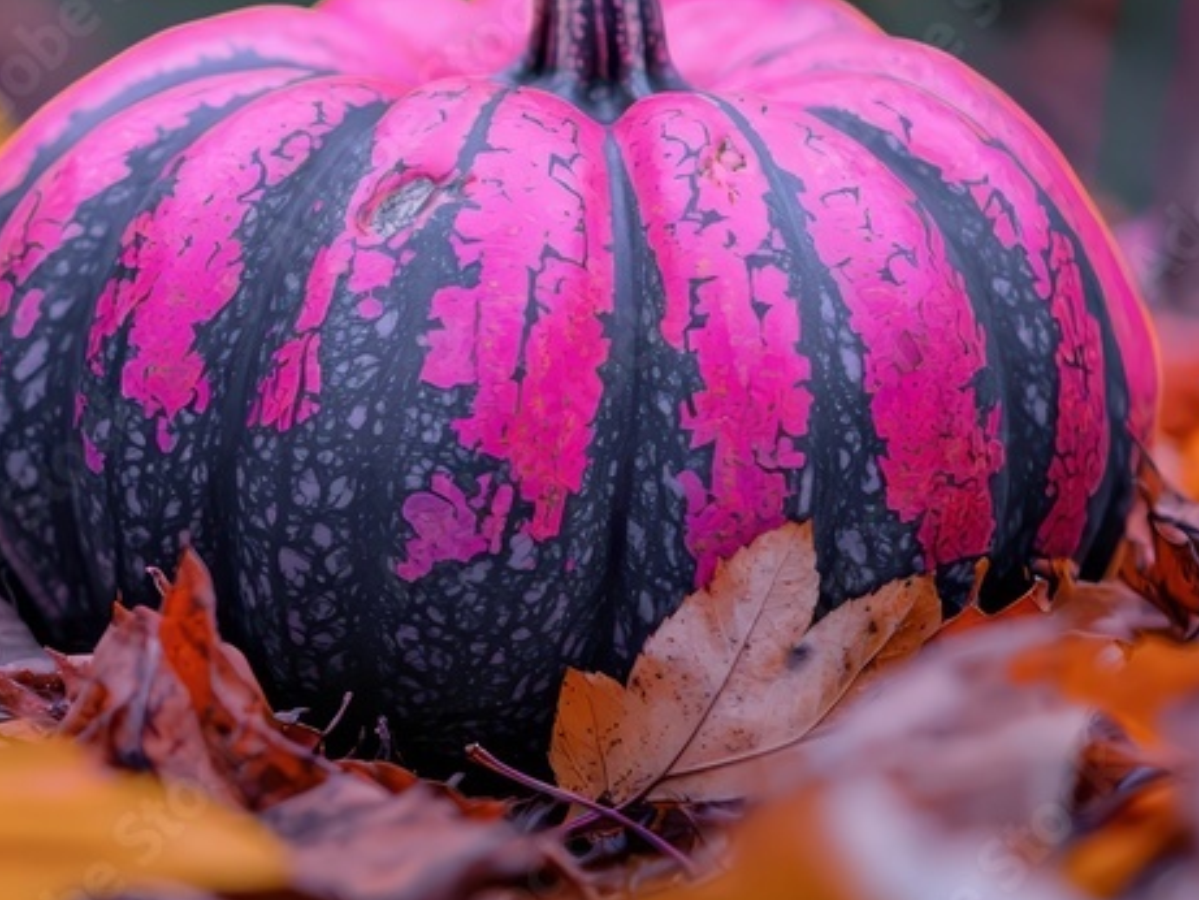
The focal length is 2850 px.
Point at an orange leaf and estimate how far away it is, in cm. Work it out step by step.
Location: (729, 675)
Edge pixels: (557, 773), (927, 576)
Apparent size = √((927 - 557)² + (773 - 576)²) = 419 px
True size ≈ 7.0 cm
Depth = focal length · true size / apparent size = 2850 · 7.0 / 419 = 47.6 cm
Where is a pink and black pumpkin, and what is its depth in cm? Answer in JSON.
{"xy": [516, 323], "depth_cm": 47.8}
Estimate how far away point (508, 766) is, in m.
0.511
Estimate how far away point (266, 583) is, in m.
0.494
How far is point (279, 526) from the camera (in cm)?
48.8
